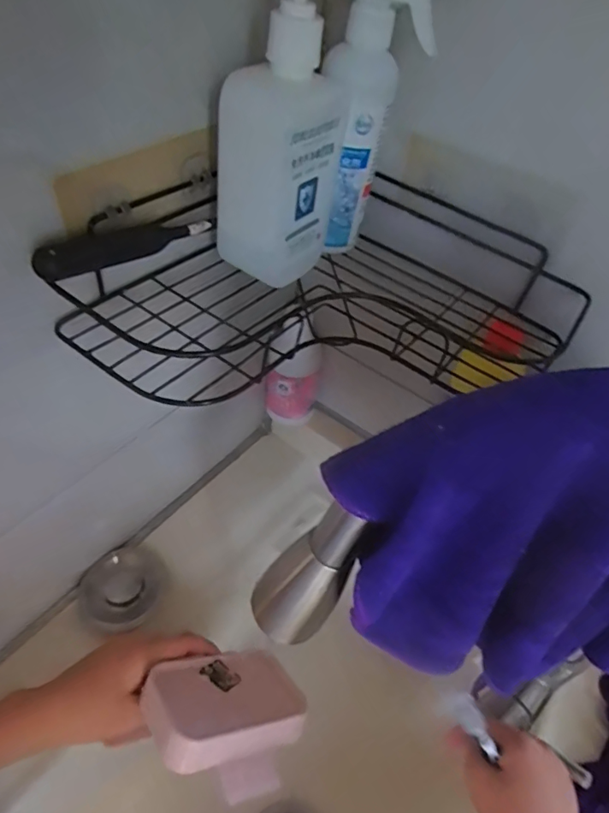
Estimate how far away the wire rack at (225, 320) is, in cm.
37.7
